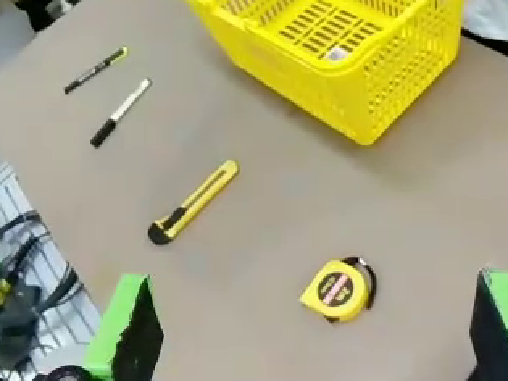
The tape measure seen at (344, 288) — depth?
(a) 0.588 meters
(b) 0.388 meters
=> (a) 0.588 meters
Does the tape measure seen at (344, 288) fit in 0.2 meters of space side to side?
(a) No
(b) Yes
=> (b) Yes
